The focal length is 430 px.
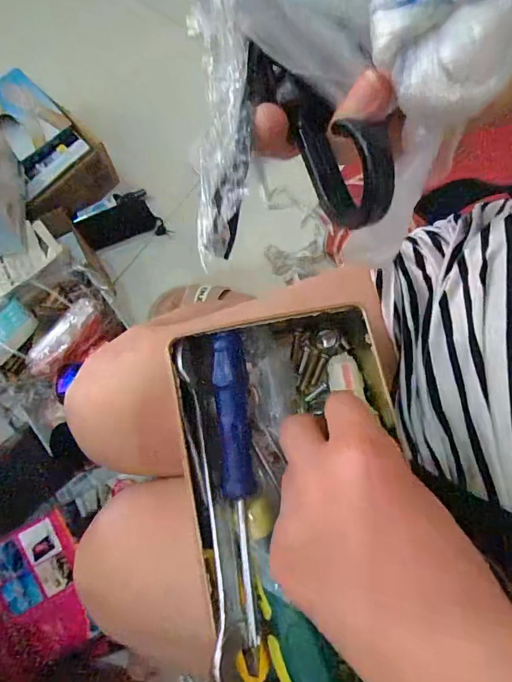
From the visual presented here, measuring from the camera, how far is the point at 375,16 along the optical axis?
0.14 m

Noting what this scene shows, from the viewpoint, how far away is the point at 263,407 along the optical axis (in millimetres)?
256

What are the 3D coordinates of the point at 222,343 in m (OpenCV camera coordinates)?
(-0.019, 0.001, 0.239)

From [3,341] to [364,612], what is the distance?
536 mm

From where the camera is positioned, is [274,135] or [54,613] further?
[54,613]

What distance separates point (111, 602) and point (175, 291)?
0.55 metres

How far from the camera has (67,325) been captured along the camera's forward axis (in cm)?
54.6

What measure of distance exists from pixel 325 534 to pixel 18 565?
1.727 feet

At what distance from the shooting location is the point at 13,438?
2.132 feet

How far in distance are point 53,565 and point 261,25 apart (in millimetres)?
621

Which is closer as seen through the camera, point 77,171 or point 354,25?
point 354,25

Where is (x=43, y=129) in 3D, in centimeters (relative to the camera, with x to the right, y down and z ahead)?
(-36.3, -36.3, 71.9)

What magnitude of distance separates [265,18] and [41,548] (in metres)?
0.60

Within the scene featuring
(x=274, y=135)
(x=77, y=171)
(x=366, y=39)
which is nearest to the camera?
(x=366, y=39)

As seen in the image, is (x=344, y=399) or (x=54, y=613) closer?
(x=344, y=399)

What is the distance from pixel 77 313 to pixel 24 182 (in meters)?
0.31

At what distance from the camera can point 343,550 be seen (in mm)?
165

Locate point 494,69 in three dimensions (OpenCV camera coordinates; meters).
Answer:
(0.078, -0.089, 0.139)

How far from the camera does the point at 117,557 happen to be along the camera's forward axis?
294mm

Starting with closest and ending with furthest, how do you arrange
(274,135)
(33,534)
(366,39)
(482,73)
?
(482,73) < (366,39) < (274,135) < (33,534)

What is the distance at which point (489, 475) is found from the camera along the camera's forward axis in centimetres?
23.9

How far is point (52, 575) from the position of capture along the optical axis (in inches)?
21.48

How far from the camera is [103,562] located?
29.2 centimetres
